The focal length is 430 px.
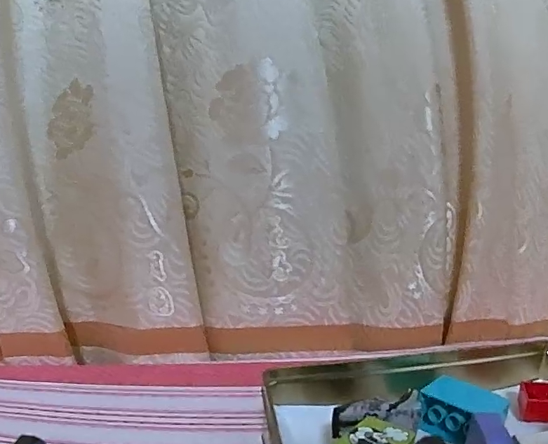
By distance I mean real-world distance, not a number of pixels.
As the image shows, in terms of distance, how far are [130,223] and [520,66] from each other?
1.509 feet

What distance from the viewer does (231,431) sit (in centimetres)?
29.7

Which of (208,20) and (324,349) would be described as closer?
(208,20)

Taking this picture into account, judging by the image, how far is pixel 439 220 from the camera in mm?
434

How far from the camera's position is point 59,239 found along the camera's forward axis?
429 millimetres

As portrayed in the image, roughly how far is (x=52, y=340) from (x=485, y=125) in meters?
0.52

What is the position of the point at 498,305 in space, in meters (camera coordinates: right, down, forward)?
(0.273, 0.087, 0.462)

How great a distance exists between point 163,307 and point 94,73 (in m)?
0.25

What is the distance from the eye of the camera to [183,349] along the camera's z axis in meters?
0.43

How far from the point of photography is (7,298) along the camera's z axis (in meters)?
0.39

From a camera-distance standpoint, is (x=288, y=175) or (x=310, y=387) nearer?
(x=310, y=387)

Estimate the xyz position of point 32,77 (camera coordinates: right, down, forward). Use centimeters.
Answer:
(-26.0, -17.8, 41.2)

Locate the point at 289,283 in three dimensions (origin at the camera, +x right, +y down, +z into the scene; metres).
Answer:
(0.016, 0.062, 0.433)

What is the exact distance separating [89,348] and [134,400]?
13.5 cm

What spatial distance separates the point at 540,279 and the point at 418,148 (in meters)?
0.24

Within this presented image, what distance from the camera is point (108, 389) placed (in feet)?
1.18

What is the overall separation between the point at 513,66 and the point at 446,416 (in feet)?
1.24

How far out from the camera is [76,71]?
39.1cm

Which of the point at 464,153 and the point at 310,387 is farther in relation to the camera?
the point at 464,153

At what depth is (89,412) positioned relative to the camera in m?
0.32

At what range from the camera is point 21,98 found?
0.41m
